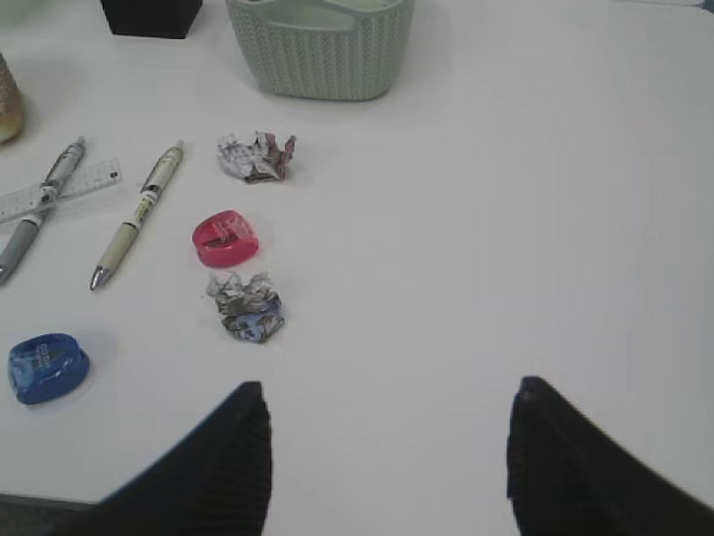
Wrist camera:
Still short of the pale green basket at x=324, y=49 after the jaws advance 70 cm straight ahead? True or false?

False.

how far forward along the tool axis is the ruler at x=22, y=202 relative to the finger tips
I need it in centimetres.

Around 32.6 cm to go.

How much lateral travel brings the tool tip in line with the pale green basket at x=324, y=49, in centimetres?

That's 4.2 cm to the left.

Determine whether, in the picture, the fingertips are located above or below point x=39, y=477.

The fingertips appear above point x=39, y=477 in the picture.

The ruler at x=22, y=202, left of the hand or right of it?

Left, as far as I can tell.

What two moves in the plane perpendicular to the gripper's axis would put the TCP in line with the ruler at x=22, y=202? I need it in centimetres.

The gripper should go 25.8 cm to the left and 6.3 cm down.

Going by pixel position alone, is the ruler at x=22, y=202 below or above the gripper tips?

In the image, the ruler at x=22, y=202 is above the gripper tips.

